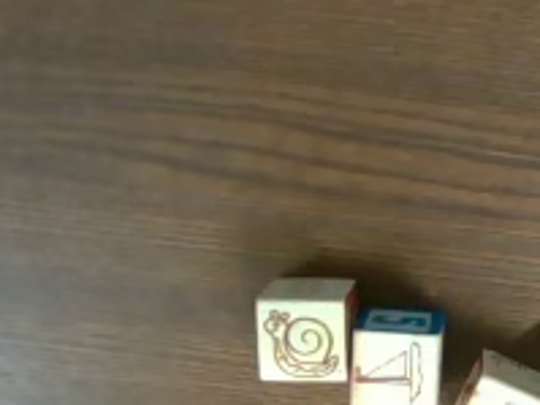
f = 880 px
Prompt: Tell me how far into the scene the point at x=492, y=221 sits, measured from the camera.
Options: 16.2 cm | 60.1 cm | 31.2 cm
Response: 31.2 cm

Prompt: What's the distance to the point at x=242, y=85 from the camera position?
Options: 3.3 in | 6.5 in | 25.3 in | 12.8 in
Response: 12.8 in

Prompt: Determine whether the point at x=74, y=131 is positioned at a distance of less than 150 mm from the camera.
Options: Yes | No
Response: No

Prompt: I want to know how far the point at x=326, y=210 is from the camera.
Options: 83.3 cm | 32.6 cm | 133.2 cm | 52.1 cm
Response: 32.6 cm

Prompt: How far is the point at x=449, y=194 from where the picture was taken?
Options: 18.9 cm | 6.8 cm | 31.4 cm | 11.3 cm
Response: 31.4 cm

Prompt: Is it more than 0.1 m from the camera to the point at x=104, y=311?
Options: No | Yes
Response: Yes

